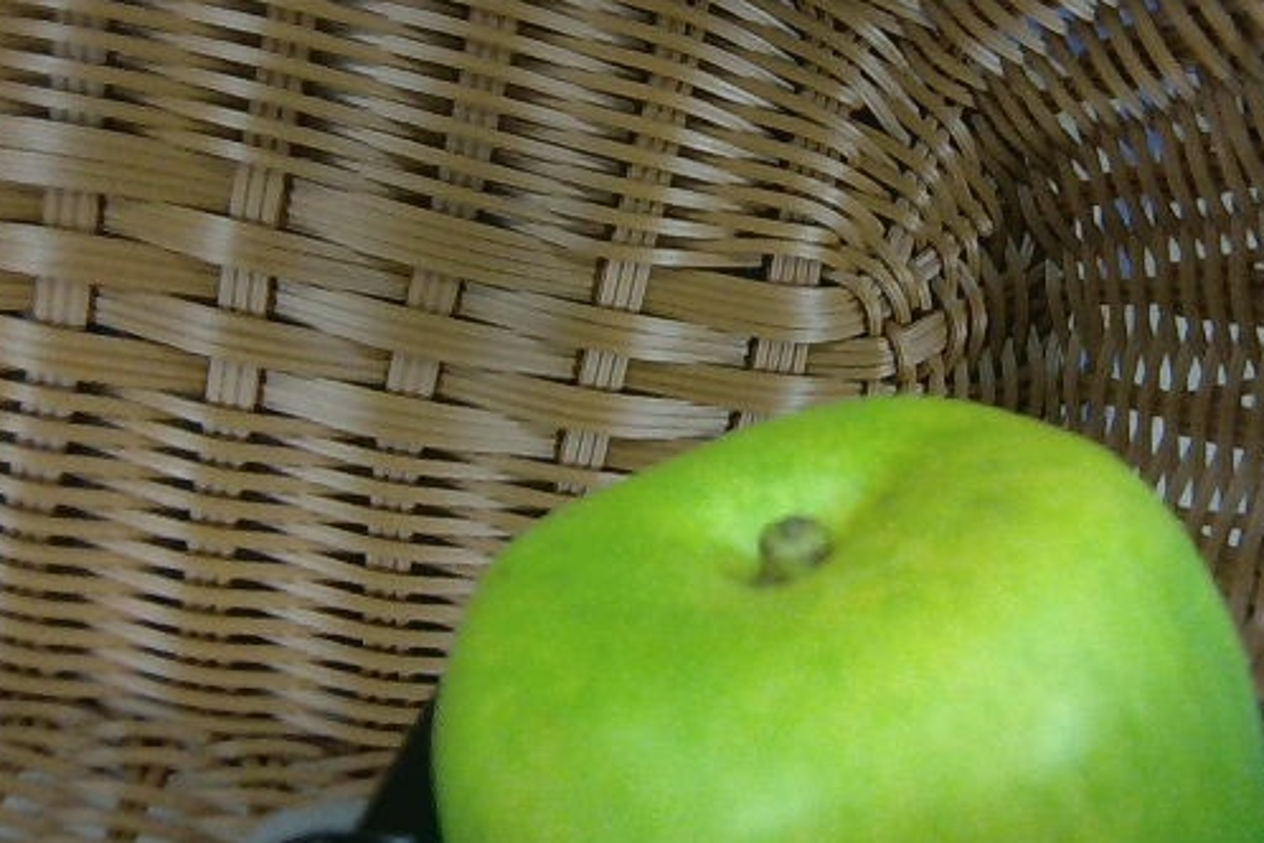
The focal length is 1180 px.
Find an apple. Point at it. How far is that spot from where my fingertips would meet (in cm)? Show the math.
Where the fingertips would meet: pixel (825, 684), depth ~ 16.0 cm
Apple: pixel (894, 628), depth ~ 12.0 cm
Forward = object depth - fingertip depth = 12.0 - 16.0 = -4.0 cm
Right of the fingertips ~ 0.4 cm
Down from the fingertips ~ -2.0 cm
Total distance = sqrt(forward**2 + right**2 + down**2) = sqrt((-4.0)**2 + 0.4**2 + (-2.0)**2) = 4.5 cm
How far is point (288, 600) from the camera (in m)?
0.226
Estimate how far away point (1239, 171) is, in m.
0.205
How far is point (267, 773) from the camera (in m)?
0.223
